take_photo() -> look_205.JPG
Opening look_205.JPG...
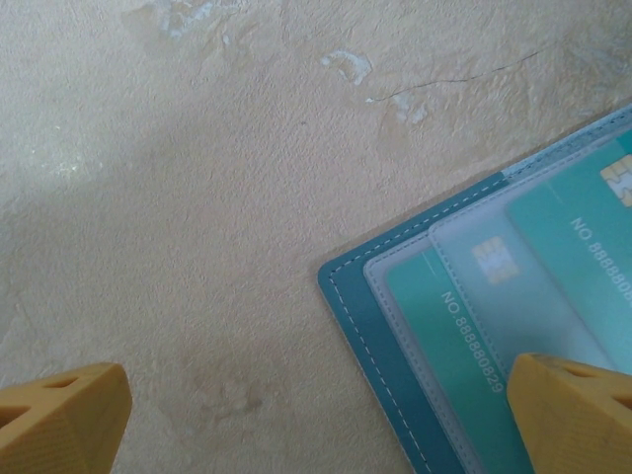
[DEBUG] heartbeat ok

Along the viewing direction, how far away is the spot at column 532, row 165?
10.4 centimetres
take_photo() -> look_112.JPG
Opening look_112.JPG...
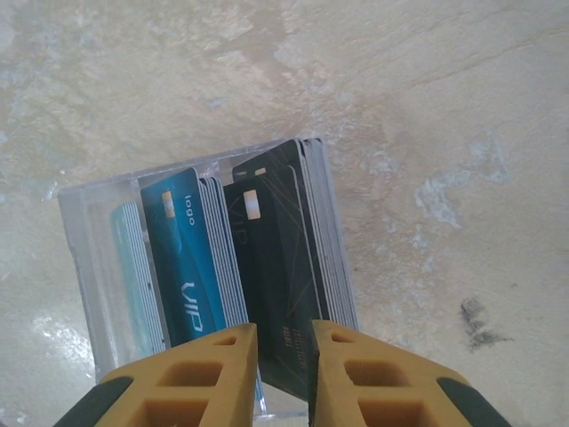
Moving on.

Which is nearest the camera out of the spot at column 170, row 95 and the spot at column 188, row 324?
the spot at column 188, row 324
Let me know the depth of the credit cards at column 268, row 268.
12.8 centimetres
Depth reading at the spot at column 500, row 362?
19.6 centimetres
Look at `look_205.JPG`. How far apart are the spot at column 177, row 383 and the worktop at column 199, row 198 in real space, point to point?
5.6 centimetres
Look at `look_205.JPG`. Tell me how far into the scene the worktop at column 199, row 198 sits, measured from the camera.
11.9 centimetres
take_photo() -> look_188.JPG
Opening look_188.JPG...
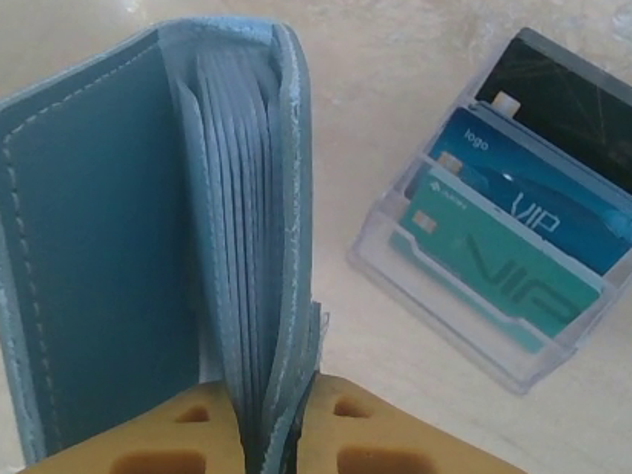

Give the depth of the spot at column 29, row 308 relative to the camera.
7.3 centimetres
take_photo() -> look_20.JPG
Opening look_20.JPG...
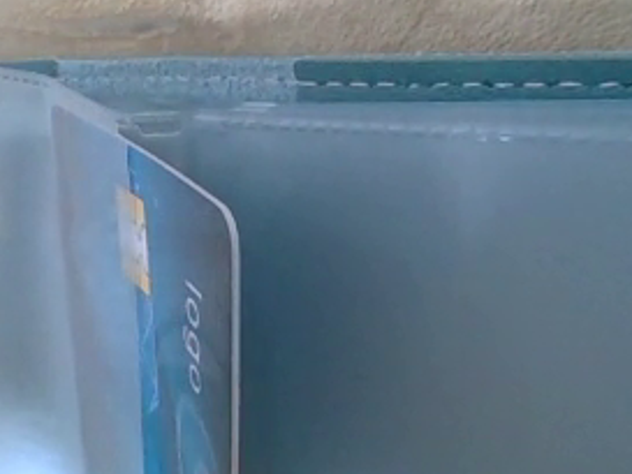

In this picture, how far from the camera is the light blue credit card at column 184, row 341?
10.6 centimetres
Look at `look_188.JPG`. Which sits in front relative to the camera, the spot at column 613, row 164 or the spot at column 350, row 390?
the spot at column 350, row 390
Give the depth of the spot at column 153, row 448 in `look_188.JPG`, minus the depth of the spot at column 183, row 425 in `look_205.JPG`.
-4.0 centimetres
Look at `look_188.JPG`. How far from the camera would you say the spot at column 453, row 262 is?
29.1 centimetres
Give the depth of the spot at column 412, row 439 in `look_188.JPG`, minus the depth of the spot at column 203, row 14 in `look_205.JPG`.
-4.9 centimetres
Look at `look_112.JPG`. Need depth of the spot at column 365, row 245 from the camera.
19.3 centimetres
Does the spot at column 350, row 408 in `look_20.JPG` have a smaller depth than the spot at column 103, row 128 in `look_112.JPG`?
yes
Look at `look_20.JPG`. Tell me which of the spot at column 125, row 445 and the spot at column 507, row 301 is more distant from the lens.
the spot at column 125, row 445
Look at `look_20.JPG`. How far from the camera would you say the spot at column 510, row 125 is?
8.3 centimetres
